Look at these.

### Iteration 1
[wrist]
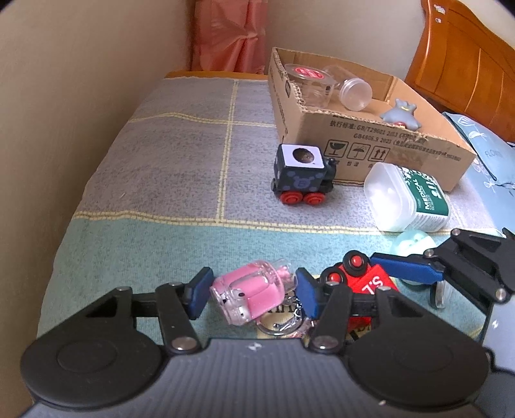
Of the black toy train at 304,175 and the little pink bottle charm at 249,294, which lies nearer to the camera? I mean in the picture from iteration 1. The little pink bottle charm
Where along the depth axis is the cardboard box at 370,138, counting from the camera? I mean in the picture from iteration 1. 19 centimetres

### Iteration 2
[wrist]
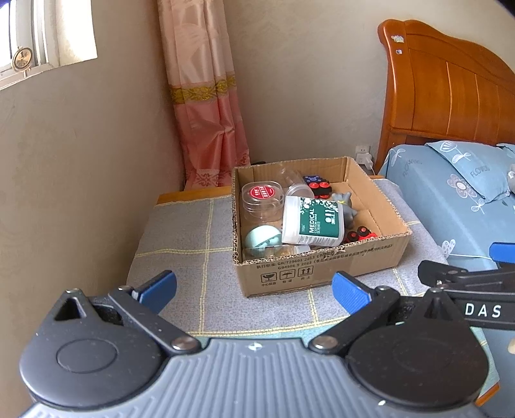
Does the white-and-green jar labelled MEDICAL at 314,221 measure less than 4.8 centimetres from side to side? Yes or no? No
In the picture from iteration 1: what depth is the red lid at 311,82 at 28 centimetres
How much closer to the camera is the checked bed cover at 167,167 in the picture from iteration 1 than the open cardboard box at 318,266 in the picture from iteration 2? 8 centimetres
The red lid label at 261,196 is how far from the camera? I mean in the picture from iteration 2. 41 centimetres
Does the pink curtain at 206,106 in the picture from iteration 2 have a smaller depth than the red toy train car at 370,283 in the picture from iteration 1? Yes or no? No
